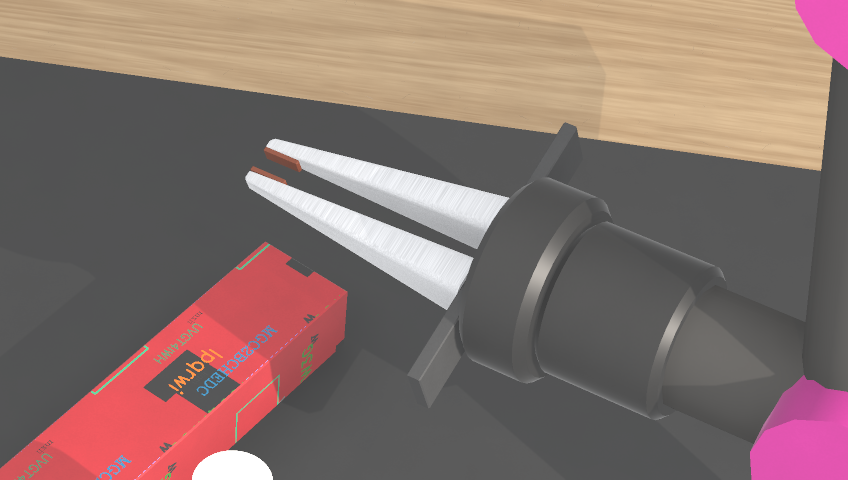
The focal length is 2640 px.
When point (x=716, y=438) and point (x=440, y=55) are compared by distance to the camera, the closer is point (x=716, y=438).
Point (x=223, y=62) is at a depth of 2.5 m.
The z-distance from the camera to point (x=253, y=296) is 1.2 m.
